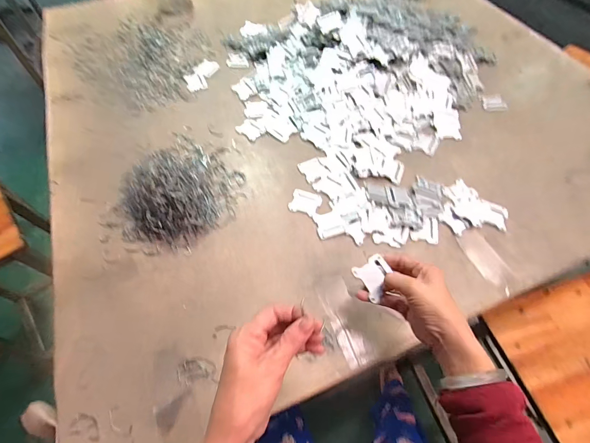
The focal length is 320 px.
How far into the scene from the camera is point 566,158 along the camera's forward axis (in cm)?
62.2

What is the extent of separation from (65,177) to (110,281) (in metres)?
0.254

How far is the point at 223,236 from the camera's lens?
544 mm

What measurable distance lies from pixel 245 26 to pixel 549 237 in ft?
2.813

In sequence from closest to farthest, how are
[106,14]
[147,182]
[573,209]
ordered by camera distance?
[147,182]
[573,209]
[106,14]

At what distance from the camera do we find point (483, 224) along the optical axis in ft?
1.780

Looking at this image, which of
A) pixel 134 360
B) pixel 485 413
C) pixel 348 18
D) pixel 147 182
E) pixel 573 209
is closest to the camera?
pixel 485 413

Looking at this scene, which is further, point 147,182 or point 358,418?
point 358,418

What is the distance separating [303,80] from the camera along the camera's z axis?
0.717 meters

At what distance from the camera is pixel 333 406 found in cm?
105.4

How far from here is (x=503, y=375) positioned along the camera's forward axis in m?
0.311

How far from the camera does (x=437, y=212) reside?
1.829 ft

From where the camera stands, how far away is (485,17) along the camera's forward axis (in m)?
0.925

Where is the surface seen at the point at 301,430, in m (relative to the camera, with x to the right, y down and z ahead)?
(0.013, 0.396, 0.612)

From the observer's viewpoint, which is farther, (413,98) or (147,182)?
(413,98)

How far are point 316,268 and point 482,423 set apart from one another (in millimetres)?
281

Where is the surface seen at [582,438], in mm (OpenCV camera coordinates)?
(470, 354, 527)

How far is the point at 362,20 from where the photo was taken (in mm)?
724

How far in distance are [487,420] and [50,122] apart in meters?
0.895

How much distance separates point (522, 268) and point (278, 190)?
41.6 centimetres

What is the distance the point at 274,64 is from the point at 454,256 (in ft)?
1.900

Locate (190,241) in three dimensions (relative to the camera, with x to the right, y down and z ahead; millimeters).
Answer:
(-174, 34, 538)

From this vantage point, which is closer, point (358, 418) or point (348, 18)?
point (348, 18)
